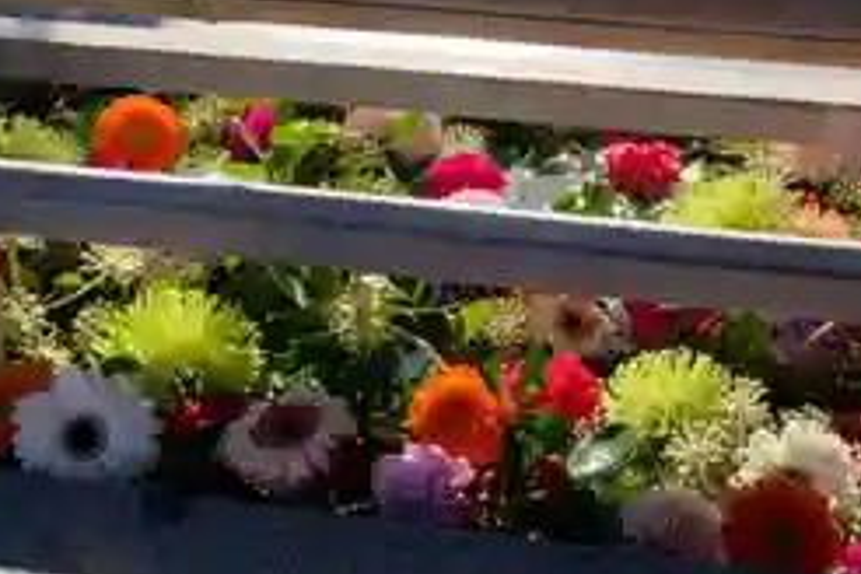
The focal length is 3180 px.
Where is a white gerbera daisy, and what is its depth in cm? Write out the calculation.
Position in the image: (85, 428)
Edge pixels: (15, 425), (152, 432)
Span in the image = sqrt((152 - 15)^2 + (432 - 425)^2) = 137 px
Actual span ≈ 9.1 cm
Depth = focal length * actual span / span in the image = 3180 * 9.1 / 137 = 211.2 cm
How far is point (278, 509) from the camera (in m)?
2.099
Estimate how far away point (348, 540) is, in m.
2.061
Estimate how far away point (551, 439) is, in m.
2.129
